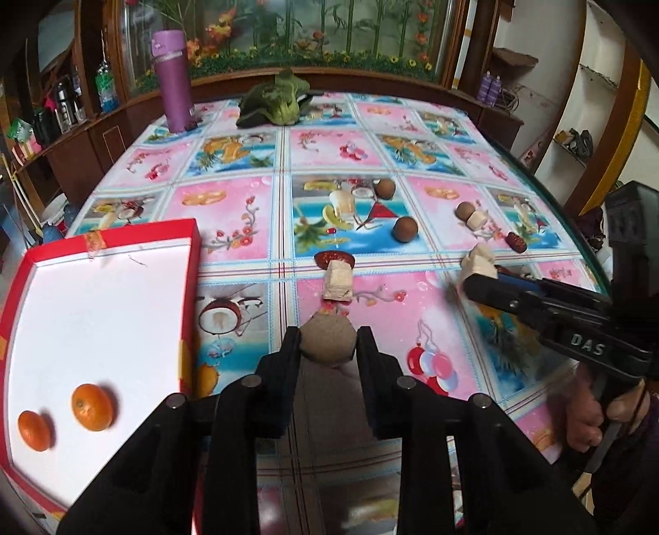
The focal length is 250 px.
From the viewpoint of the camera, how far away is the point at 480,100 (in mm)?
1041

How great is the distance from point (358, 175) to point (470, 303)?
195 mm

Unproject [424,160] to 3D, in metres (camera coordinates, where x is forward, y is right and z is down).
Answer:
(0.345, 0.152, -0.172)

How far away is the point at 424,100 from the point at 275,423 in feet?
5.106

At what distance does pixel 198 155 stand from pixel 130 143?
1.217 m

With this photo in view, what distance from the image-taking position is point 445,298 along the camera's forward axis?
0.196 m

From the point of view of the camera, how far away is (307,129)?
1.234 feet

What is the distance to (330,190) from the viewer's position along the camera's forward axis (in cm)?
27.0

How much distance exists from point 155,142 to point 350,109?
15.60 inches

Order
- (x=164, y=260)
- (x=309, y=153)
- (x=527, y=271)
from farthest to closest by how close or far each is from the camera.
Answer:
(x=309, y=153) → (x=527, y=271) → (x=164, y=260)

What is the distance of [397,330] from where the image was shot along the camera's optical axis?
17.6 cm

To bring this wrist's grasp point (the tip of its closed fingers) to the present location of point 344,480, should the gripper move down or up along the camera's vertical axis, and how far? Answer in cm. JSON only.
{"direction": "down", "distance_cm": 8.7}

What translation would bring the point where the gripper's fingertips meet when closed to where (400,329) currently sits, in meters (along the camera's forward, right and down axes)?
(0.046, 0.054, 0.007)

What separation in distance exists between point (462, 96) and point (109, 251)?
1655mm

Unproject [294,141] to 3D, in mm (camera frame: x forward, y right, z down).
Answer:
(344, -48, -195)

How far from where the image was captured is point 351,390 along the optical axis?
14.8cm

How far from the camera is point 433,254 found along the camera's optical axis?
0.739ft

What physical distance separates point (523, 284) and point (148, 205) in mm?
383

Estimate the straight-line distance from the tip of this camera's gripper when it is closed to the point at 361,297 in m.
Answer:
0.068

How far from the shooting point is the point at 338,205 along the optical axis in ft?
0.836

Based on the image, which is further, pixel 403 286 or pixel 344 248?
pixel 344 248

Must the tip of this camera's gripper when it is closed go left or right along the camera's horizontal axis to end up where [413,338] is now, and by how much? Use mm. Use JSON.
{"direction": "right", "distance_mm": 64}

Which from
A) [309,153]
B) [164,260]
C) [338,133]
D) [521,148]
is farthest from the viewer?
[521,148]

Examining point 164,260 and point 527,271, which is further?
point 527,271

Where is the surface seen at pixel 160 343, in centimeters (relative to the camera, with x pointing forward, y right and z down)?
(14.6, -11.8, 5.1)

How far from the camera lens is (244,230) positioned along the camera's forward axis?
226 mm

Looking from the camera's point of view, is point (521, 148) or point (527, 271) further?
point (521, 148)
